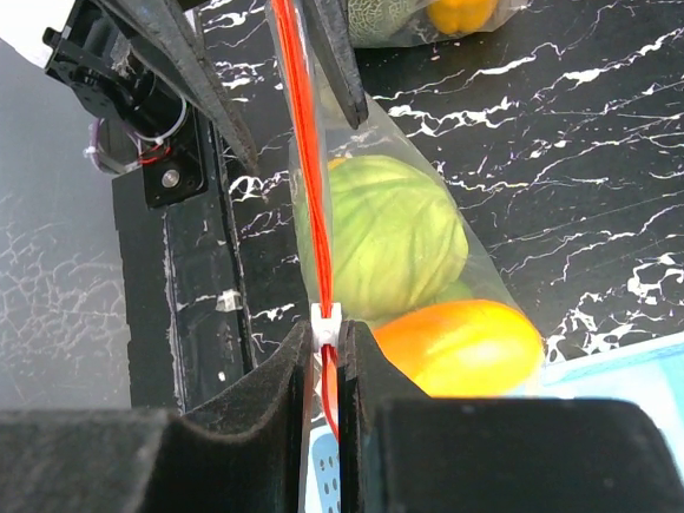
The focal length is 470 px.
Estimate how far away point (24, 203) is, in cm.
54.0
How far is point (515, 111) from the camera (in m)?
0.408
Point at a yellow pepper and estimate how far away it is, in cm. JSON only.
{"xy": [455, 10], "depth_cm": 39.5}
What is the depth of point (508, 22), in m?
0.432
